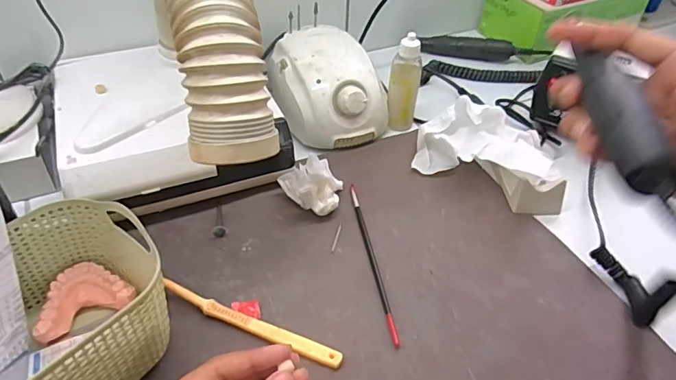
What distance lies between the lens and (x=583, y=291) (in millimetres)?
395

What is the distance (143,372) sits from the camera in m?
0.319

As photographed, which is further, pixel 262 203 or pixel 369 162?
pixel 369 162

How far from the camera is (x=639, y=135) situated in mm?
228

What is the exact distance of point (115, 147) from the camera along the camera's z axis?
0.412 meters

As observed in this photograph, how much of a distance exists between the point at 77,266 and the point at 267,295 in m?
0.142

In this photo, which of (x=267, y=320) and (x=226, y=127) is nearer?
(x=226, y=127)

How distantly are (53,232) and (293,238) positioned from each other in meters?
0.181

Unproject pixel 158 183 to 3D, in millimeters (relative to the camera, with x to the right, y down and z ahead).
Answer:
(-150, -5, 414)

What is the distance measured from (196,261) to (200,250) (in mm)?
13

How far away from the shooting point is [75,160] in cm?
39.5

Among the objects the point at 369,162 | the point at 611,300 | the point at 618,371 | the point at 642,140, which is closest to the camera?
the point at 642,140

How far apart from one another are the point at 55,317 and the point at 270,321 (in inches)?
5.77

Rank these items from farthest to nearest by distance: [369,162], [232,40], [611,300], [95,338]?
1. [369,162]
2. [611,300]
3. [232,40]
4. [95,338]

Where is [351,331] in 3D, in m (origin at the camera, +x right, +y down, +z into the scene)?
(0.010, 0.104, 0.363)

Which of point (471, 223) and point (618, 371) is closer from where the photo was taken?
point (618, 371)

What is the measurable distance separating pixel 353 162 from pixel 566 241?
0.688ft

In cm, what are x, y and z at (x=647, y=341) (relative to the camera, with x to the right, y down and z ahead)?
(23.0, 11.2, 36.7)

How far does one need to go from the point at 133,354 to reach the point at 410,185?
0.289 m

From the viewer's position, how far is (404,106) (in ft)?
1.759

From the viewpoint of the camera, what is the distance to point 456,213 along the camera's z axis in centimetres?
46.0

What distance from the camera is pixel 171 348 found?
349mm

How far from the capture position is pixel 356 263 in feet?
1.338
